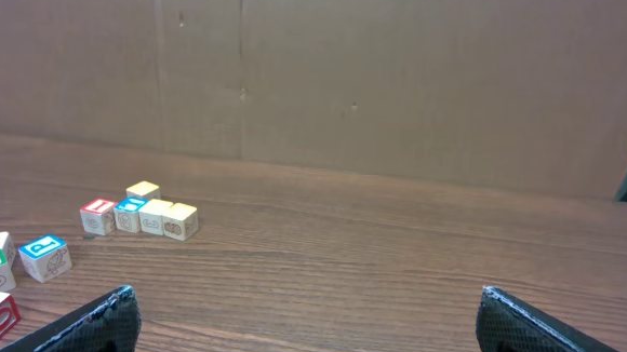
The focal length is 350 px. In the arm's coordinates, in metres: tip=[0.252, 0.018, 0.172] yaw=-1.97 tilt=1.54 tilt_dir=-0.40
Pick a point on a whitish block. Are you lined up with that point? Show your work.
Whitish block: pixel (45, 258)
Spot straight below the gripper: below the picture
Gap right in the picture: about -0.239 m
Gap up in the picture: about 0.194 m
Picture right, in the arm's axes = (cos(yaw), sin(yaw)) = (cos(-1.97), sin(-1.97)) = (-0.389, -0.921)
Picture up, in the arm's axes = (-sin(yaw), cos(yaw)) = (0.921, -0.389)
Move = gap right * picture right + gap up * picture up = -0.239 * (-0.389, -0.921) + 0.194 * (0.921, -0.389) = (0.272, 0.145) m
Target = tip + move = (0.252, 0.018) + (0.272, 0.145) = (0.524, 0.163) m
Length of the move = sqrt(0.272^2 + 0.145^2) = 0.308 m
Lined up (within 0.02 m)? 0.308 >= 0.02, so no
